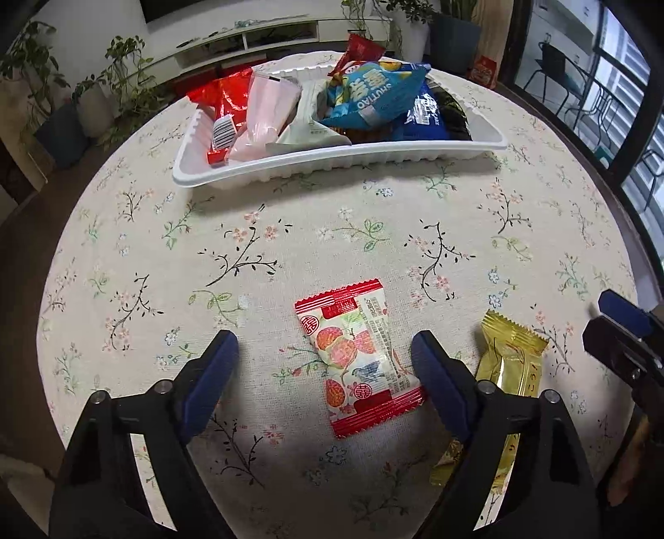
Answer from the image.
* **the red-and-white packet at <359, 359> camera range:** 10.9 cm.
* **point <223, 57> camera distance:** 122.8 cm.
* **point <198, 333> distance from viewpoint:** 12.7 cm.
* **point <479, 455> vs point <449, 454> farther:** Point <449, 454>.
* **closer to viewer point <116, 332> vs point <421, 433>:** Point <421, 433>.
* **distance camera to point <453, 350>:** 11.6 cm.
